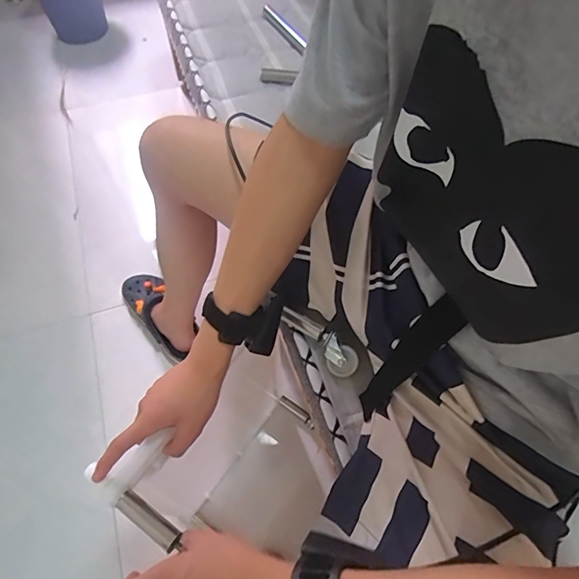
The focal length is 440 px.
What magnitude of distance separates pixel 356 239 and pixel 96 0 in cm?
167.7

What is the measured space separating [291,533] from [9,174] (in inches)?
51.90

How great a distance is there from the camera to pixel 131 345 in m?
0.965

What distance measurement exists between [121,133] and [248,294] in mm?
1118

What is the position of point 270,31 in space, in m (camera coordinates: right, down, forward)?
(-0.039, -0.535, 0.908)

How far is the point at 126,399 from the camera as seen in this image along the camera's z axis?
2.958 feet

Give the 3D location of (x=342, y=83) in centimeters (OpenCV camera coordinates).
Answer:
(4.0, -15.6, 33.1)

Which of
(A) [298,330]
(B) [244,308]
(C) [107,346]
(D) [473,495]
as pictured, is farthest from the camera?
(C) [107,346]

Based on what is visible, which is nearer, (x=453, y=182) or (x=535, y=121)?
(x=535, y=121)

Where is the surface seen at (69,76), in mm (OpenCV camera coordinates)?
(-755, -729, 1497)

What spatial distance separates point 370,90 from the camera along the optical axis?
0.334m

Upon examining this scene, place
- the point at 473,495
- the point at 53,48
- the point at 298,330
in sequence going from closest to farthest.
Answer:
1. the point at 473,495
2. the point at 298,330
3. the point at 53,48

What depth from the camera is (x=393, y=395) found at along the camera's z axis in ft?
1.468

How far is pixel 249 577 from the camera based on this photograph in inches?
13.18

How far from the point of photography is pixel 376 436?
450 mm

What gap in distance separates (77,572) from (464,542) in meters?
0.760

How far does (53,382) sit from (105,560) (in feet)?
1.253

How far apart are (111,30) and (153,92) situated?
391 millimetres

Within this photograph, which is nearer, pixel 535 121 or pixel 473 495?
pixel 535 121

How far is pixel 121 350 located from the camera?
960 millimetres

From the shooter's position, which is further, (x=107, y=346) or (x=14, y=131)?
(x=14, y=131)

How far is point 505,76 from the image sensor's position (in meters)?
0.242

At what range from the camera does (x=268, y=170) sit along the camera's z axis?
0.390m
